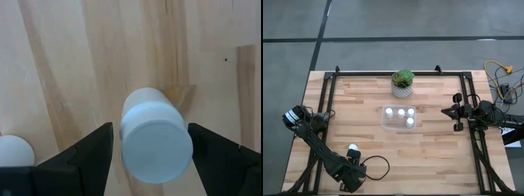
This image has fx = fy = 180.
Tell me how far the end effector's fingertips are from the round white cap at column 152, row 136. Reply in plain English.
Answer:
About 1.7 cm straight-line.
